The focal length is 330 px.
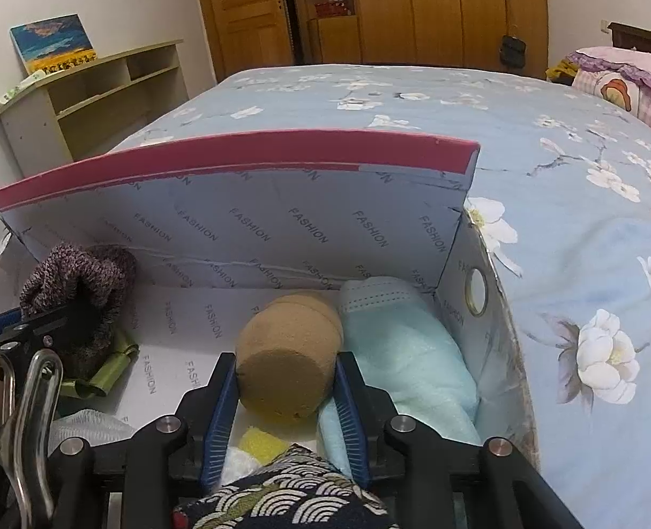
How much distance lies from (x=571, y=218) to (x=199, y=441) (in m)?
0.315

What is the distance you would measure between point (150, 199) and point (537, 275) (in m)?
0.217

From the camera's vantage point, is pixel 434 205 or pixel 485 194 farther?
pixel 485 194

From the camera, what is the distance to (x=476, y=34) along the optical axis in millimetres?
1920

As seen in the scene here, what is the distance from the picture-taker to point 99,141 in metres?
1.410

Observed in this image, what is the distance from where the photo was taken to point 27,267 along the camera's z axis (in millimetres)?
165

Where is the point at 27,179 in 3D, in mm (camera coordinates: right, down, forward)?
(-164, -51, 123)

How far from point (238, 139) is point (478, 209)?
0.622ft

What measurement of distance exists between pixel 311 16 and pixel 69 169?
3.134m

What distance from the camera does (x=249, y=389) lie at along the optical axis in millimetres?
108

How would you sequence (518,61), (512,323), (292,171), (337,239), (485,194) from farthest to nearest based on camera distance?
(518,61), (485,194), (337,239), (292,171), (512,323)

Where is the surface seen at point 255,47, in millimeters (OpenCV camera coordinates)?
(-596, -2040, 2549)

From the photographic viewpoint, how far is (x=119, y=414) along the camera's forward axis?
4.83 inches

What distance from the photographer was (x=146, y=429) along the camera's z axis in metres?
0.067

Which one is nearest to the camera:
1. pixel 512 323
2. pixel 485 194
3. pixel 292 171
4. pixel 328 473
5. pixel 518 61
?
pixel 328 473

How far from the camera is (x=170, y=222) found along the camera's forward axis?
146 mm

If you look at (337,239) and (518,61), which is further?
(518,61)

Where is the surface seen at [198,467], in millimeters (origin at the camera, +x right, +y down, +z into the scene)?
(-28, 47, 62)

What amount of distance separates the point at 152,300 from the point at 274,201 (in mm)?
102

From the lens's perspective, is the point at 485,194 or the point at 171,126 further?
the point at 171,126

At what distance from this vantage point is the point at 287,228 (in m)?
0.143

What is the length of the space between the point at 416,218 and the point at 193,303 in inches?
4.86

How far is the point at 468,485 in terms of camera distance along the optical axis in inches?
2.48
